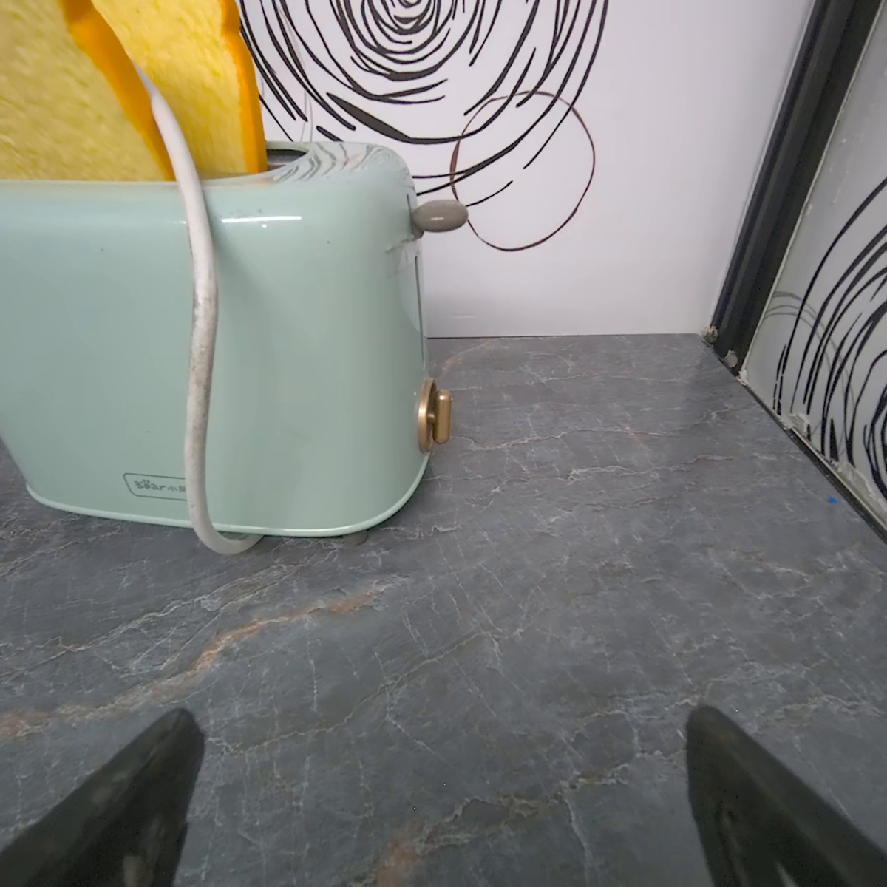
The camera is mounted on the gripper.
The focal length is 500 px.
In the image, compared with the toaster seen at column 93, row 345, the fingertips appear lower.
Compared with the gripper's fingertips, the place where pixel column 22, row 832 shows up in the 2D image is lower.
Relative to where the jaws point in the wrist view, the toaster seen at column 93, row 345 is 3 centimetres up.
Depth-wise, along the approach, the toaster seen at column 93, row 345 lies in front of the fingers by 14 centimetres.
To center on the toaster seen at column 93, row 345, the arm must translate left.
